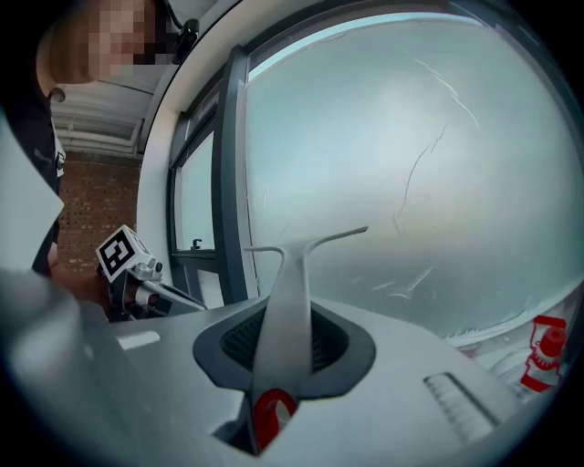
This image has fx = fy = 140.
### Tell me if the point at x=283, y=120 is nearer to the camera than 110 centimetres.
yes

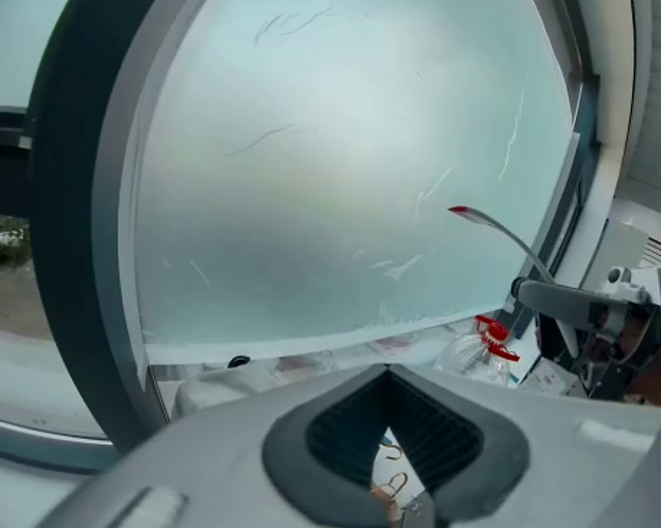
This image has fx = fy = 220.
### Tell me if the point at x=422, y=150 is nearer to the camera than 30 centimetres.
no

